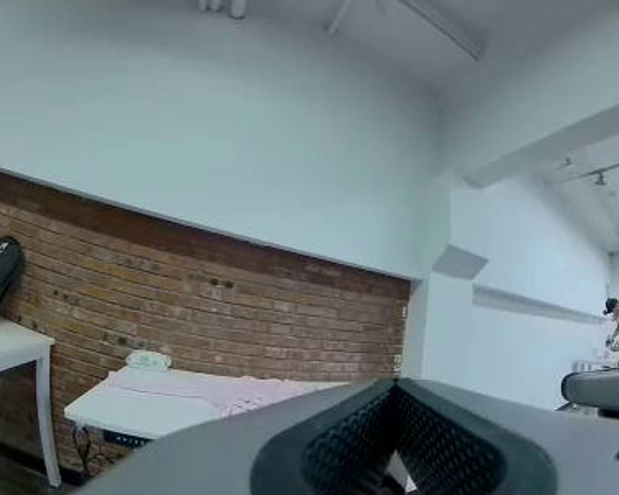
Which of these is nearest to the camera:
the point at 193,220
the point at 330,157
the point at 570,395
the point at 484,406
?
the point at 484,406

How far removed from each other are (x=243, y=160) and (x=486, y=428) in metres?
0.72

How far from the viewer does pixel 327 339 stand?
0.69m

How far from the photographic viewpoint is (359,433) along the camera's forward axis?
0.07 m

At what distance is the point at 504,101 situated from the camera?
703mm

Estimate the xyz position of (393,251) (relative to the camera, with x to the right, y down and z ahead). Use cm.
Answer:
(26.6, 1.2, 76.6)

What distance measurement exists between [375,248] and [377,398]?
27.10 inches

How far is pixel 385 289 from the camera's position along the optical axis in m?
0.77

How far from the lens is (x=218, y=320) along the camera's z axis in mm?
624

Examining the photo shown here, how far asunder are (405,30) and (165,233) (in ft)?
3.68

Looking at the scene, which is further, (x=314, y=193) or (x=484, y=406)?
(x=314, y=193)

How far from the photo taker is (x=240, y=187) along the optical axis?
0.66 m

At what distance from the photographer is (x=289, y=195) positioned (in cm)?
69.7

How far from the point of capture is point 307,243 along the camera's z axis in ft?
2.26

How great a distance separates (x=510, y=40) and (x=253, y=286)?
4.667 ft

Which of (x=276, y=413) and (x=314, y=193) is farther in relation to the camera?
(x=314, y=193)

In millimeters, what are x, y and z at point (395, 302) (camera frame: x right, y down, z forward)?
(276, 184, 772)
